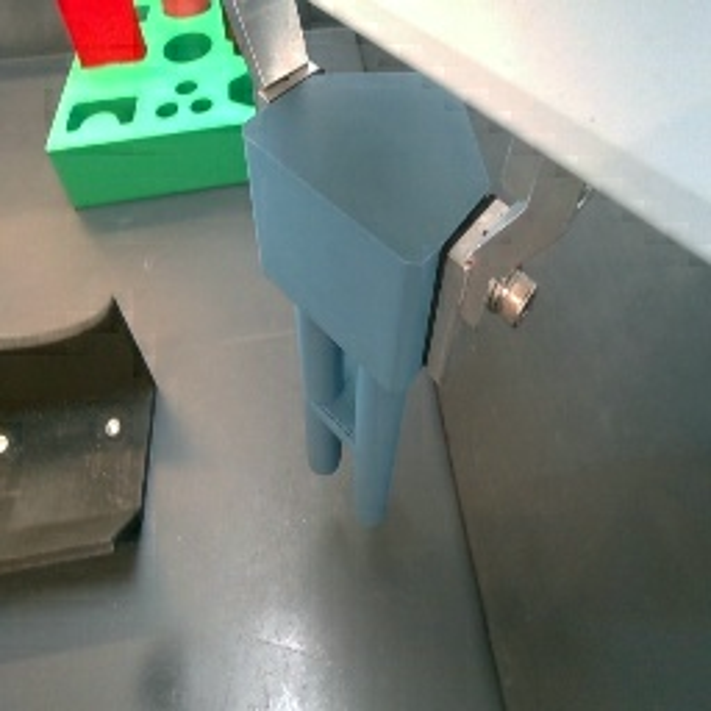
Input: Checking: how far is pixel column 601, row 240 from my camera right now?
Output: The depth of pixel column 601, row 240 is 24.5 centimetres.
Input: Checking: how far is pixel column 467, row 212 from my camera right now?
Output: The depth of pixel column 467, row 212 is 11.4 centimetres.
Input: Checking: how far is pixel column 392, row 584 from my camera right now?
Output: The depth of pixel column 392, row 584 is 26.1 centimetres.
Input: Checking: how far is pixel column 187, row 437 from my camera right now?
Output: The depth of pixel column 187, row 437 is 30.6 centimetres.
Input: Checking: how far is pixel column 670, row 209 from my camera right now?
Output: The depth of pixel column 670, row 209 is 6.0 centimetres.
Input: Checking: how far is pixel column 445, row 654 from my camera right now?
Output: The depth of pixel column 445, row 654 is 24.5 centimetres.
